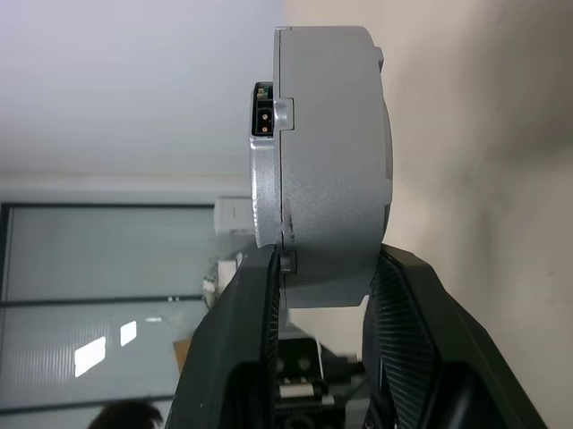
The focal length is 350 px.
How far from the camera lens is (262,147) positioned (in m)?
0.088

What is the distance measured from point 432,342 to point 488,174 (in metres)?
0.139

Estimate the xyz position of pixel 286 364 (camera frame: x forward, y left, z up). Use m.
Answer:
(0.217, -0.003, -0.092)

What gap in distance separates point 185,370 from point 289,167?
1.91 inches

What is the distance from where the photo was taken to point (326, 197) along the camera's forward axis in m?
0.084

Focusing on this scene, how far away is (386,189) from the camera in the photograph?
0.084 m

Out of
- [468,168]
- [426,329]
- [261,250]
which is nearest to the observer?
[426,329]

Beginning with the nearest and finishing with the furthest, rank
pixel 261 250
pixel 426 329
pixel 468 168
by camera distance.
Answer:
1. pixel 426 329
2. pixel 261 250
3. pixel 468 168

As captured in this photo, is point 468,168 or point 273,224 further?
point 468,168

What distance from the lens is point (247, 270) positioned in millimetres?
78

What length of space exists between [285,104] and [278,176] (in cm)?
1.9

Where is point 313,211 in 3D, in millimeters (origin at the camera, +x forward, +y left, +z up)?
(85, -8, 1)

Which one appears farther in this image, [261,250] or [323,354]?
[323,354]

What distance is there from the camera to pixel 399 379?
75 millimetres

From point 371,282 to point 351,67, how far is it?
5.7cm

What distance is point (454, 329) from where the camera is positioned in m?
0.064

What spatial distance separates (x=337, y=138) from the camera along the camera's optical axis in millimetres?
85

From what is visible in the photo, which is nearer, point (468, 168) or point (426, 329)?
point (426, 329)

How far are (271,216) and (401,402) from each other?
0.050 meters

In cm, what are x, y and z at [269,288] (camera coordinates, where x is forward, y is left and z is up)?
(7.2, 0.2, -1.5)

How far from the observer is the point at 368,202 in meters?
0.084

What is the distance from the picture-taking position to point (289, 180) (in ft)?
0.276
